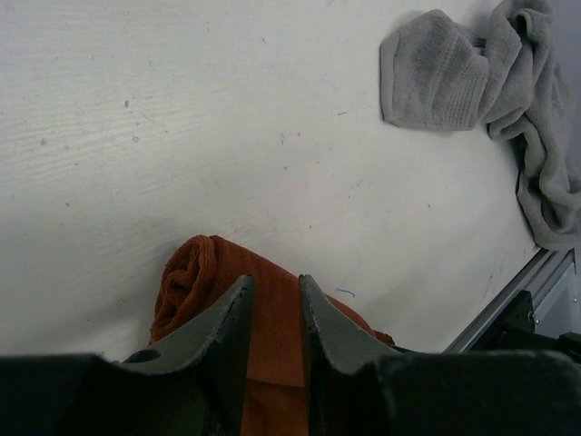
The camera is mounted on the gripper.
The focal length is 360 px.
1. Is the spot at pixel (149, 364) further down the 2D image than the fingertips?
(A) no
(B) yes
B
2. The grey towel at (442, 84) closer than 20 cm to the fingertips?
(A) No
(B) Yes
A
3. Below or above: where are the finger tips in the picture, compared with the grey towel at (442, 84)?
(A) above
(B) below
B
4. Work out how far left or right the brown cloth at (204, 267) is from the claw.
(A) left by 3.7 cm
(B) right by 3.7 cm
A
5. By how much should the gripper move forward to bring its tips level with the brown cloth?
2.0 cm.
